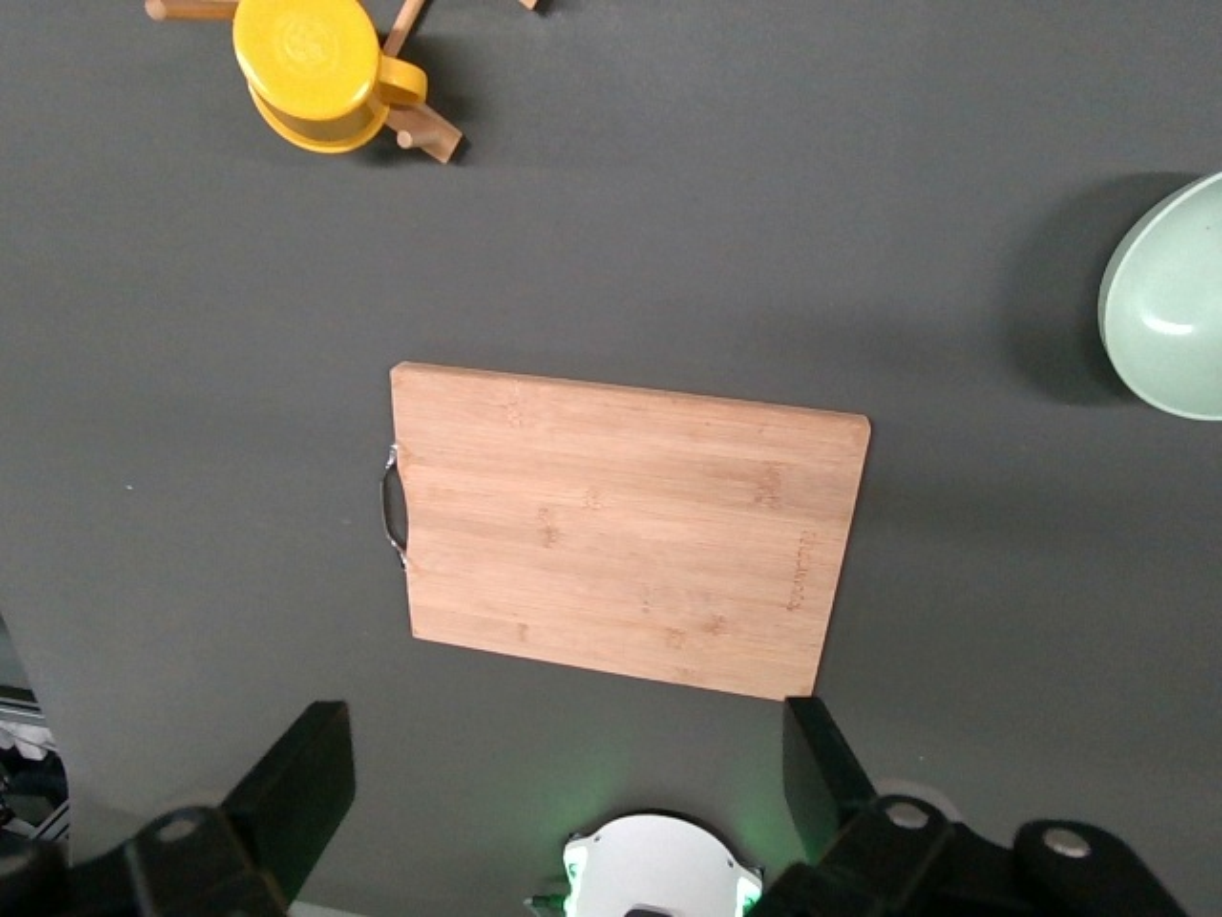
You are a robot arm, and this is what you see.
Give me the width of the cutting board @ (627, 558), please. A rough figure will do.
33 cm
